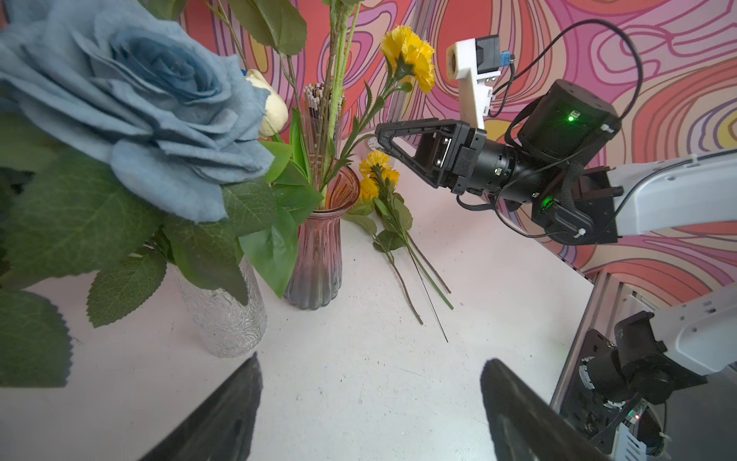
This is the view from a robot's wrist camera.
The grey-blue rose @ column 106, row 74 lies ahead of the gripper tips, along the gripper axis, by 4 cm.
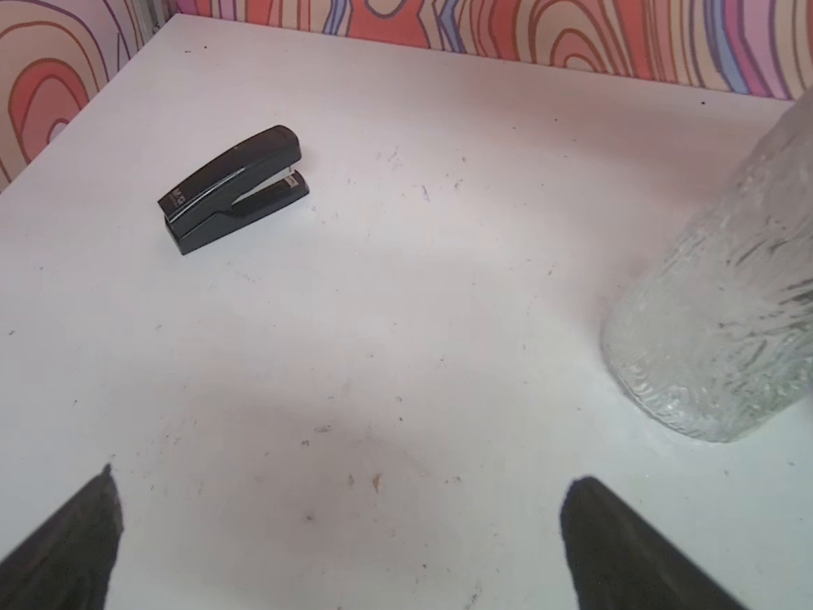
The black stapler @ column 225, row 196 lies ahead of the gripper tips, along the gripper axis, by 22 cm.
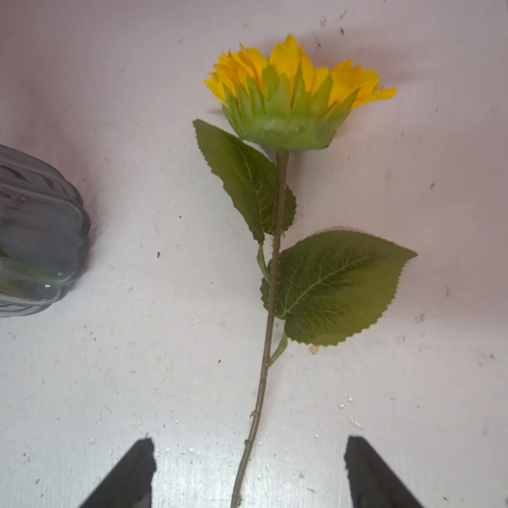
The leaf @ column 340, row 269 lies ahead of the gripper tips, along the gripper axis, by 10 cm.
